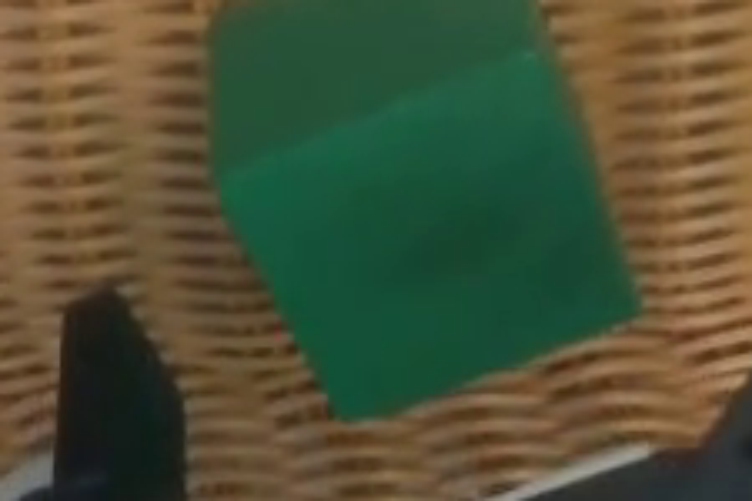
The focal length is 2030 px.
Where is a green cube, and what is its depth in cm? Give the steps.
Position in the image: (402, 155)
Edges: (235, 233), (572, 103)
Span in pixels = sqrt((572 - 235)^2 + (233 - 103)^2) = 361 px
Real span: about 5.1 cm
Distance = focal length * real span / span in pixels = 2030 * 5.1 / 361 = 28.7 cm
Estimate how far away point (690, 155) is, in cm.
34.5
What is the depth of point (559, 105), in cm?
28.2
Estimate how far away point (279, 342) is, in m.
0.37
